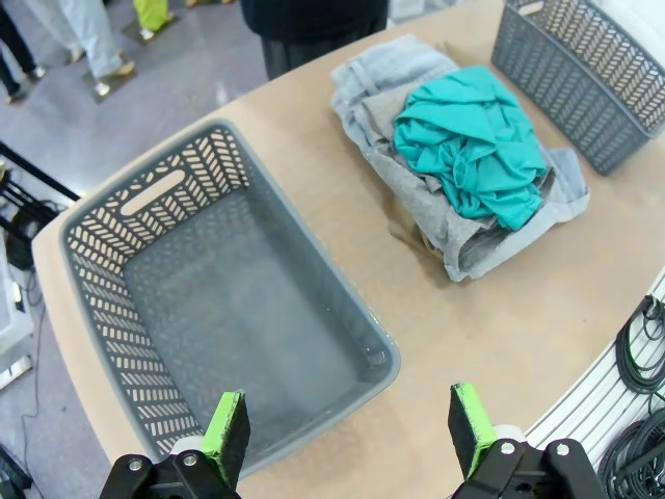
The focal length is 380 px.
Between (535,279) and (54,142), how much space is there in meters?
1.94

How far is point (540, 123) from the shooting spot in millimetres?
504

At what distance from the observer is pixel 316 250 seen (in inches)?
11.87

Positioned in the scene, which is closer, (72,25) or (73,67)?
(72,25)

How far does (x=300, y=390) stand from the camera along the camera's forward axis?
0.39 meters

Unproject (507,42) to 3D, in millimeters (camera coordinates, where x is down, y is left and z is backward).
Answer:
(-323, -270, -466)

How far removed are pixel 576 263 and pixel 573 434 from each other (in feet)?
0.99

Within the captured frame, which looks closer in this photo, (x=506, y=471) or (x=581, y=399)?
(x=506, y=471)

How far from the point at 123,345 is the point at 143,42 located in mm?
1900

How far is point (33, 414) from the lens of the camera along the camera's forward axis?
1.10 m

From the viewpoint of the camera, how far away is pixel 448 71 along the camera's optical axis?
0.43 m

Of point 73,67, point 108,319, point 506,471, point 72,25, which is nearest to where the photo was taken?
point 506,471

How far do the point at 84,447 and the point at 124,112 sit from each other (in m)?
1.42

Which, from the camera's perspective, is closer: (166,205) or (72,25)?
(166,205)

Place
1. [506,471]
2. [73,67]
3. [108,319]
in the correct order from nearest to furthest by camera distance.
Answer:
[506,471]
[108,319]
[73,67]

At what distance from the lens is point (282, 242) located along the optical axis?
0.43 meters

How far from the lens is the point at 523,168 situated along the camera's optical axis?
1.157 feet

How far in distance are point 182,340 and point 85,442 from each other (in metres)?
1.19

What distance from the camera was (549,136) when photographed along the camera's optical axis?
1.633 ft

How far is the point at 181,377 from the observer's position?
38.9 cm

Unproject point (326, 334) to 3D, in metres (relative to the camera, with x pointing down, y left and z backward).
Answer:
(0.087, 0.003, -0.408)

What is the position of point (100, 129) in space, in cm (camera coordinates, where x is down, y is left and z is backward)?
(-56.8, 104.0, -142.7)

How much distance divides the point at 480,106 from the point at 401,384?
1.053ft
